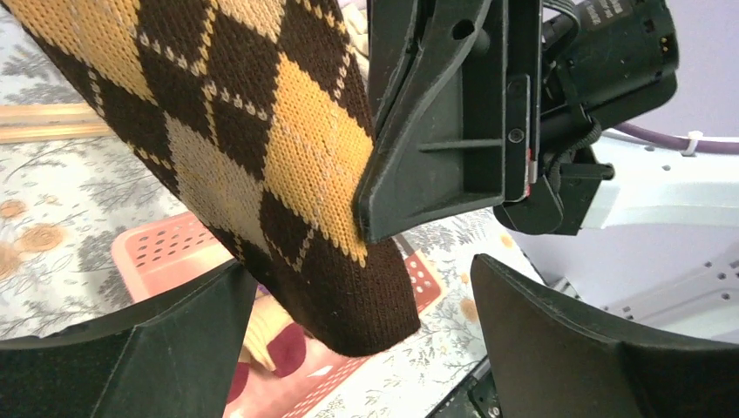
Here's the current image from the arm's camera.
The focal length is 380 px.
* **hand lateral shift for the pink basket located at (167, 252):** Left 7.8 inches
* **the argyle sock located at (219, 80) side relative to gripper (left/right):** Left
* **fingertips to the pink basket along approach axis:** 4.9 inches
